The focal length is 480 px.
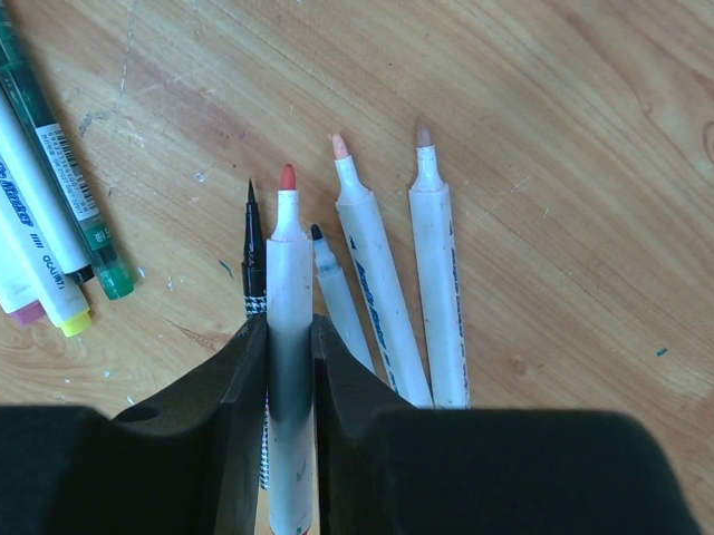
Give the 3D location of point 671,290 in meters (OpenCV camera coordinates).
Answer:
(0.110, 0.008, 0.179)

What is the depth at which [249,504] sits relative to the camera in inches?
3.96

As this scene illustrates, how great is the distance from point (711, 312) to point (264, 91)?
0.17 metres

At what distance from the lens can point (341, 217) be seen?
0.15 m

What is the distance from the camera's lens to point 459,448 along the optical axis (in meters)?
0.03

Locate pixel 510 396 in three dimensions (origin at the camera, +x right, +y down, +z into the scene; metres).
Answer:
(0.058, 0.049, 0.190)

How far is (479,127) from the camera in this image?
0.15 meters

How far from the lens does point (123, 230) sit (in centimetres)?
15.6

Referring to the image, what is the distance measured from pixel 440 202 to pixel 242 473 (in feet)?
0.32

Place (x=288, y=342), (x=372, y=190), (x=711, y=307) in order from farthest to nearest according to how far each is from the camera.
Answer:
(x=711, y=307) → (x=372, y=190) → (x=288, y=342)

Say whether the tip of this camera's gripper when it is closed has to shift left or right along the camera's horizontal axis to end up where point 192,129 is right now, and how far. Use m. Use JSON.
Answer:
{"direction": "left", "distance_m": 0.031}

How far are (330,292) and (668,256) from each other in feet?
0.38

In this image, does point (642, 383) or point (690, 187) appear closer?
point (690, 187)

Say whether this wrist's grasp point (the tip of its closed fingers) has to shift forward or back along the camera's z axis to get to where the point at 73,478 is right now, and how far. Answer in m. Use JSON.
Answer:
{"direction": "back", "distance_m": 0.115}

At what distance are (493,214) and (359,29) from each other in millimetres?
73

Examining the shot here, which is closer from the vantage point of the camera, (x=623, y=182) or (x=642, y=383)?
(x=623, y=182)

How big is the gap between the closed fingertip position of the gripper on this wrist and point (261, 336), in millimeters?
25

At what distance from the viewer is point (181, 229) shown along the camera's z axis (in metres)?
0.16

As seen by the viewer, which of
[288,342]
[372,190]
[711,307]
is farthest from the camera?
[711,307]

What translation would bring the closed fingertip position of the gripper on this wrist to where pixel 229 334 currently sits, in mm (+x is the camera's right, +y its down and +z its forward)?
(-26, 6, 24)

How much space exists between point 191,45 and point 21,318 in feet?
0.35

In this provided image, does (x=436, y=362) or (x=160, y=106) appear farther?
(x=436, y=362)

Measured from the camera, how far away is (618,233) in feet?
0.56

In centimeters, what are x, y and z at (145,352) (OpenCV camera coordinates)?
(-7.9, 3.2, 17.2)

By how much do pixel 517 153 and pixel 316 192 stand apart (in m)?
0.07

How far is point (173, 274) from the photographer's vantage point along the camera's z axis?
162mm

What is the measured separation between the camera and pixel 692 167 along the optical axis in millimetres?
164
